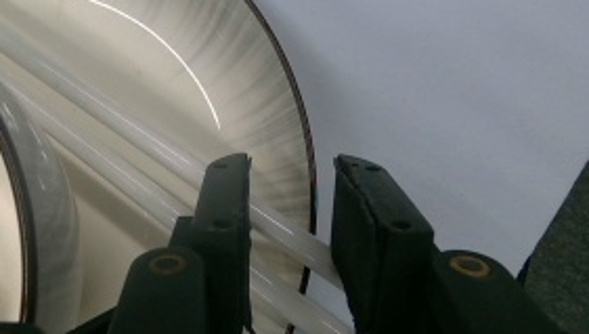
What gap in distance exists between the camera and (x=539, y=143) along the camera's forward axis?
0.539 feet

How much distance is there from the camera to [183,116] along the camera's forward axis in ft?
0.456

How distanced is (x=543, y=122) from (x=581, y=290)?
0.887 metres

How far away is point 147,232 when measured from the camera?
5.24 inches

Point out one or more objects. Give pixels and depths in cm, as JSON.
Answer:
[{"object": "plate", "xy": [229, 51], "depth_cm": 13.2}]

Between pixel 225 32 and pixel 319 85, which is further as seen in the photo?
pixel 319 85

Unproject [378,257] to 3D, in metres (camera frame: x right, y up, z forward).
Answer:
(0.014, -0.015, 0.076)

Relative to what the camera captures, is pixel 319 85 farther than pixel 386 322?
Yes

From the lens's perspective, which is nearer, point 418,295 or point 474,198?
point 418,295

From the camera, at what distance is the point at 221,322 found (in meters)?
0.073

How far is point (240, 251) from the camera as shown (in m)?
0.074

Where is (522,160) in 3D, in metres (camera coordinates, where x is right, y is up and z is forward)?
(0.077, 0.002, 0.163)

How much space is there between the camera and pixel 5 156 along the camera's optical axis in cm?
7.2

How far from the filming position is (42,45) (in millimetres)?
138

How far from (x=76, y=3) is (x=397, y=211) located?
0.121 meters

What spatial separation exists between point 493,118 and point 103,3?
135 millimetres

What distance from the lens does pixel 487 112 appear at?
0.163m
